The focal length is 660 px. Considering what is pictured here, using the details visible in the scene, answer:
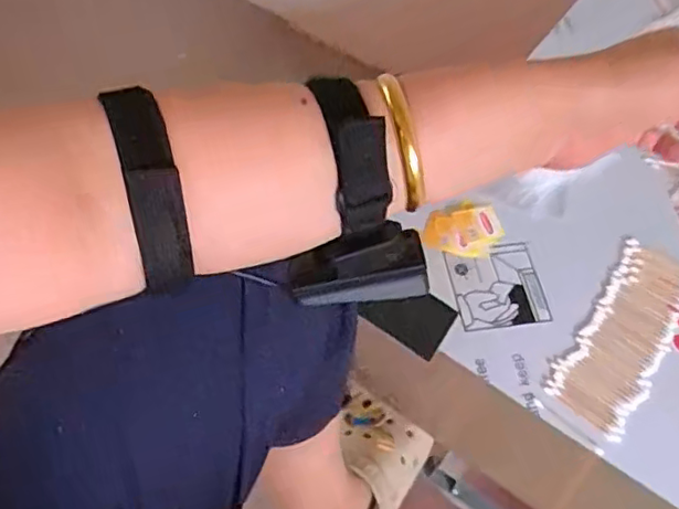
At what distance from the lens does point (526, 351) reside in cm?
62.6

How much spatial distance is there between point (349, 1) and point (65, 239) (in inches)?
47.28

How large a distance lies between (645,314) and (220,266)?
49.8 centimetres

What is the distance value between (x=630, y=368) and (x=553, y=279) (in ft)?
0.365

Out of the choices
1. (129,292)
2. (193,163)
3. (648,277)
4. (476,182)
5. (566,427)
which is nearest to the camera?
(193,163)

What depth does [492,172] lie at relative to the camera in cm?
32.6

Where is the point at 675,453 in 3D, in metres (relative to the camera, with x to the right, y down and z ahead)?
(0.296, 0.175, 0.578)

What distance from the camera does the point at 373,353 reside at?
0.916m

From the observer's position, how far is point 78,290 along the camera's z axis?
0.280 metres

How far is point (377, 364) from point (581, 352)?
0.346 m

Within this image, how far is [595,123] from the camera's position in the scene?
1.044 ft

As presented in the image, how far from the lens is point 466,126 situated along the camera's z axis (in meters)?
0.312

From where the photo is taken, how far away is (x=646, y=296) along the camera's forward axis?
660 millimetres

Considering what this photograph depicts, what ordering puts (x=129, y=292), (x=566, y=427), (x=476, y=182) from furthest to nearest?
(x=566, y=427), (x=476, y=182), (x=129, y=292)

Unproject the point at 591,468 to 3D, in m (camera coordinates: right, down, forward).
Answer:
(0.332, 0.283, 0.866)

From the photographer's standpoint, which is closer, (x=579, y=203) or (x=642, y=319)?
(x=642, y=319)

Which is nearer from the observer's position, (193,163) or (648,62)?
(193,163)

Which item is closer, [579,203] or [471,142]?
[471,142]

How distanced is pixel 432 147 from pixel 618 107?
92mm

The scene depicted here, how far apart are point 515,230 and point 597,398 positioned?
0.192 meters

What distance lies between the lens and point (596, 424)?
0.589 meters

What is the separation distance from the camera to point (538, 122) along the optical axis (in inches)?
12.43

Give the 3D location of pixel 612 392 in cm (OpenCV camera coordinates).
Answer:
(25.1, 12.7, 60.4)
